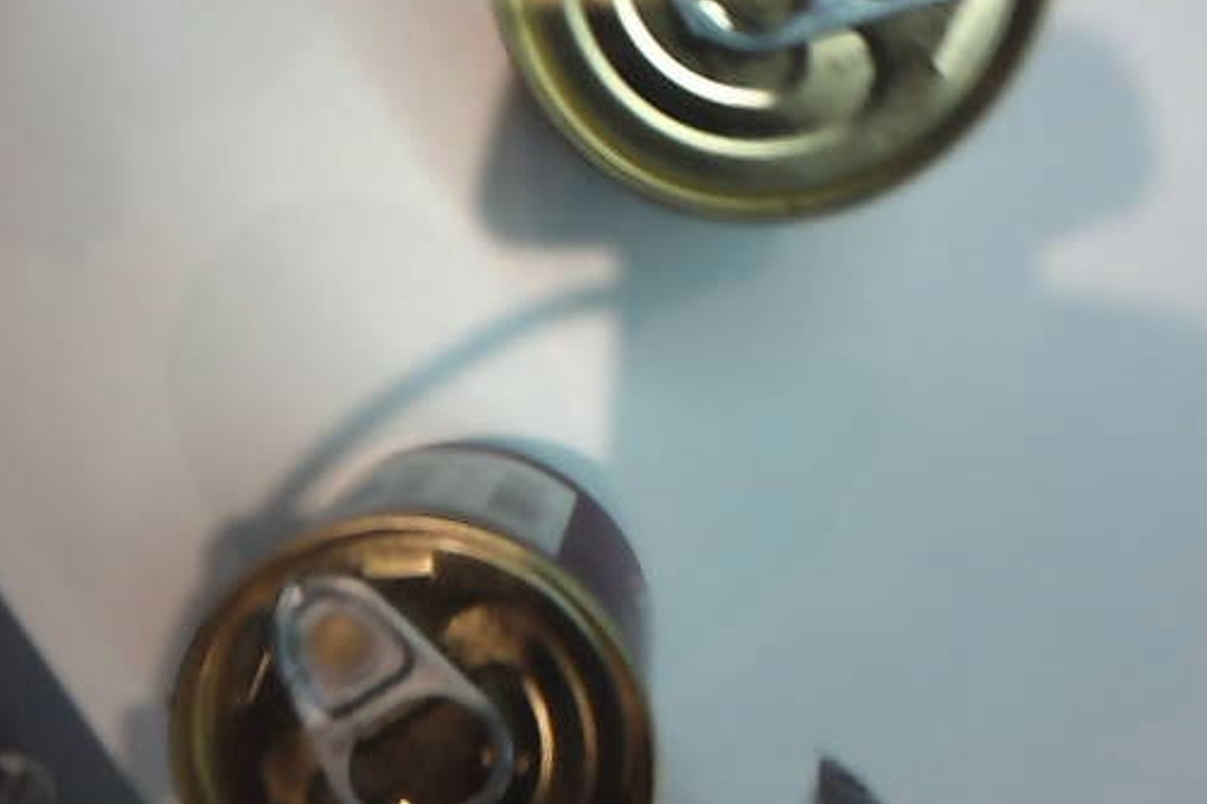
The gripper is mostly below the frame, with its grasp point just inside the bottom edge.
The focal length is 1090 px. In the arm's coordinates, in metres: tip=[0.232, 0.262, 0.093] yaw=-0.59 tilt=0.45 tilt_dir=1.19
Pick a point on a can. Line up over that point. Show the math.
Can: at (416, 735)
Going straight down, the gripper lands at: (471, 696)
Gap right in the image ≈ -0.006 m
Gap up in the image ≈ -0.007 m
Image right, in the arm's axes = (cos(yaw), sin(yaw)) = (cos(-0.59), sin(-0.59)) = (0.831, -0.556)
Image up, in the arm's axes = (-sin(yaw), cos(yaw)) = (0.556, 0.831)
Move = gap right × image right + gap up × image up = -0.006 × (0.831, -0.556) + (-0.007) × (0.556, 0.831) = (-0.009, -0.002) m
Goal = tip + move = (0.232, 0.262) + (-0.009, -0.002) = (0.223, 0.260) m
Distance to move = √((-0.009)² + (-0.002)²) = 0.009 m
Already lined up (within 0.02 m)? 0.009 < 0.02, so yes
